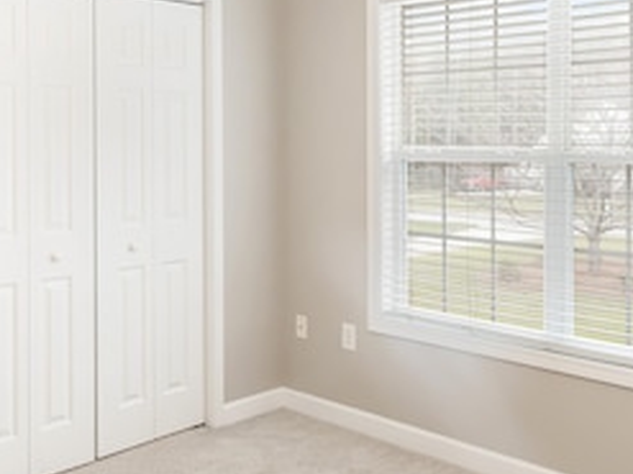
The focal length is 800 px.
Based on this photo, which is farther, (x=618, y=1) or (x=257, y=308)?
(x=257, y=308)

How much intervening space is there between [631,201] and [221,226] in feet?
5.84

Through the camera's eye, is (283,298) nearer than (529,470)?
No

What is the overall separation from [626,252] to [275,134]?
1.76 m

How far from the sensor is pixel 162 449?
359cm

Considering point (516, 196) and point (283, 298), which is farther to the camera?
point (283, 298)

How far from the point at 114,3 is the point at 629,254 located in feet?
7.43

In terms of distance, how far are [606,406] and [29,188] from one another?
2.30 metres

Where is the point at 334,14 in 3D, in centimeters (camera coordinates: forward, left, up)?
(376, -8, 107)

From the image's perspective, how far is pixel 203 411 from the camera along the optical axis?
3885mm

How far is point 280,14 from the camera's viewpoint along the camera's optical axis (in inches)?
156

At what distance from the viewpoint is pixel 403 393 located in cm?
368

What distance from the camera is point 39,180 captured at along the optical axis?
3116 millimetres

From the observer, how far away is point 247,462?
3.48 meters

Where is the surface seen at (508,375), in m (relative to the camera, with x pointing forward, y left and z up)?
(3.32, -0.75, -0.53)

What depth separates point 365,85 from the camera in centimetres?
368

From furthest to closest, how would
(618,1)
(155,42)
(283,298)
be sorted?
(283,298) > (155,42) > (618,1)

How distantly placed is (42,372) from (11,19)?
4.55 ft

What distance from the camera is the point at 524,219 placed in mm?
3298

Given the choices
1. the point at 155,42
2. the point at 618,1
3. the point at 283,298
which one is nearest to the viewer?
the point at 618,1

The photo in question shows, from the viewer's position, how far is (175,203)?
3655 millimetres

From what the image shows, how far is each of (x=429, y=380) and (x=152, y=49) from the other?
1.87 meters

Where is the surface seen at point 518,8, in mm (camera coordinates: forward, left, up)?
(3179, -807, 918)
